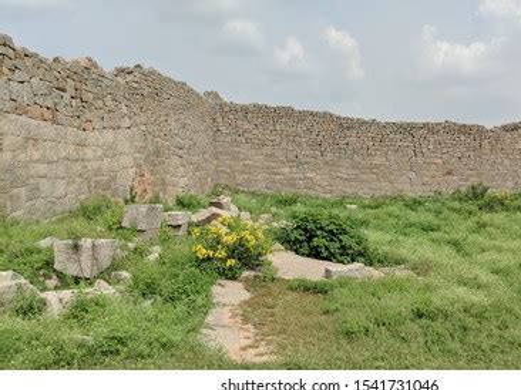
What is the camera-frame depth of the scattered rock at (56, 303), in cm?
532.4
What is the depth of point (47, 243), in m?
6.557
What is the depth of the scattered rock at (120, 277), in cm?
635.2
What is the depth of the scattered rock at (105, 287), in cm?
592.8
